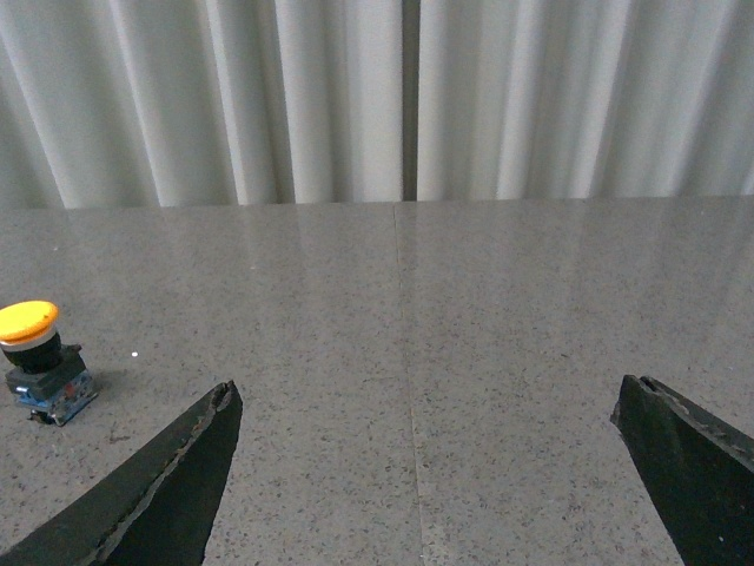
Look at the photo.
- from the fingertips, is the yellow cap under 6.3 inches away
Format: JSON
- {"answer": false}
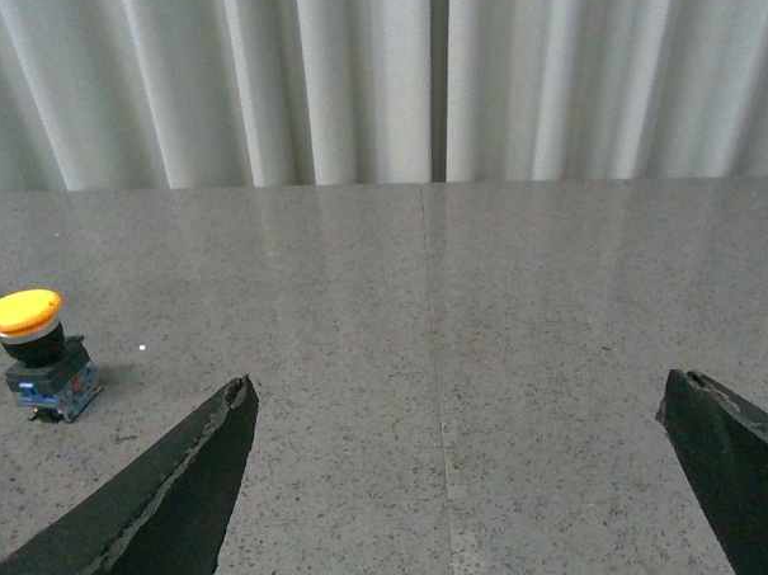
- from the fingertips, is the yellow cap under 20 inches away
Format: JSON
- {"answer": true}
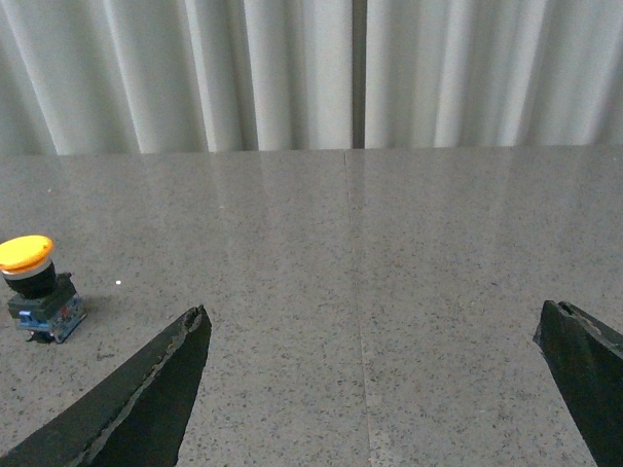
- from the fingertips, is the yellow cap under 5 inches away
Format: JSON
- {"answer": false}
